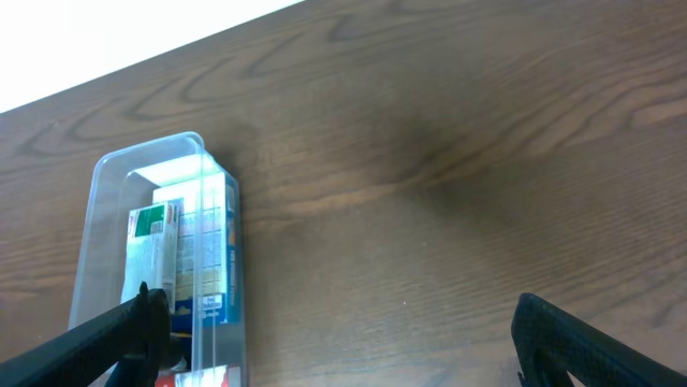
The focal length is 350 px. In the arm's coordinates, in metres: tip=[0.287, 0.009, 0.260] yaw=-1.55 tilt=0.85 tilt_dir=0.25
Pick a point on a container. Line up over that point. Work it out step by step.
Container: at (170, 160)
Going straight down, the gripper lands at: (410, 332)
Error right in the image ≈ -0.248 m
Error up in the image ≈ 0.177 m
Image right, in the arm's axes = (cos(yaw), sin(yaw)) = (cos(-1.55), sin(-1.55)) = (0.021, -1.000)
Image up, in the arm's axes = (-sin(yaw), cos(yaw)) = (1.000, 0.021)
Move = error right × image right + error up × image up = -0.248 × (0.021, -1.000) + 0.177 × (1.000, 0.021) = (0.172, 0.252) m
Goal = tip + move = (0.287, 0.009) + (0.172, 0.252) = (0.459, 0.261) m
Length of the move = √(0.172² + 0.252²) = 0.305 m
Lined up already (within 0.02 m)? 0.305 ≥ 0.02, so no
